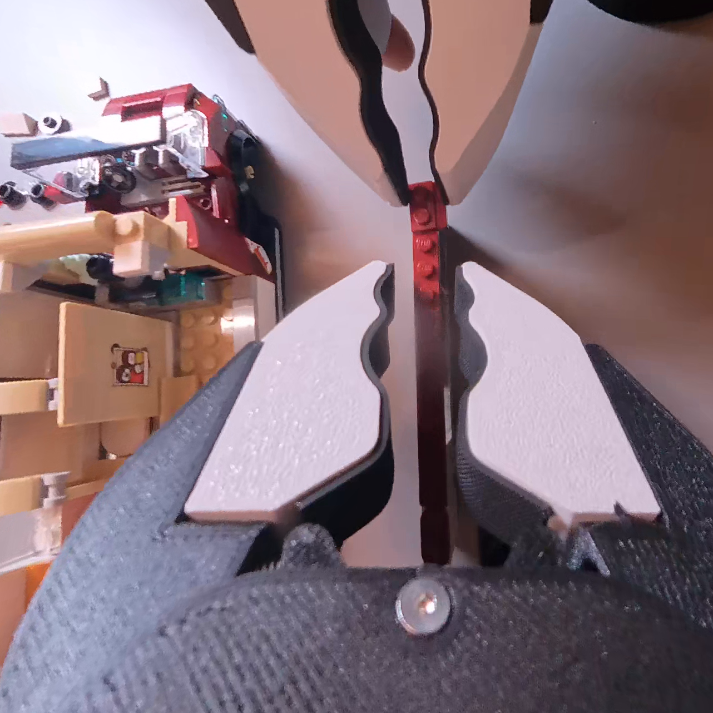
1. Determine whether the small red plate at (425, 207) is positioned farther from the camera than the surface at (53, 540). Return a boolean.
false
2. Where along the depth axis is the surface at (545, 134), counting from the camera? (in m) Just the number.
0.159
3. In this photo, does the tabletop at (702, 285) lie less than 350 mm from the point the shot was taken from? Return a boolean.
true
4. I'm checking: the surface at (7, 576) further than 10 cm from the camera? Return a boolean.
true
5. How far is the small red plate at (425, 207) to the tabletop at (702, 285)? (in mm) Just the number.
105
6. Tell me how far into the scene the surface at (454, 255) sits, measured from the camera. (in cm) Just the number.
16.8
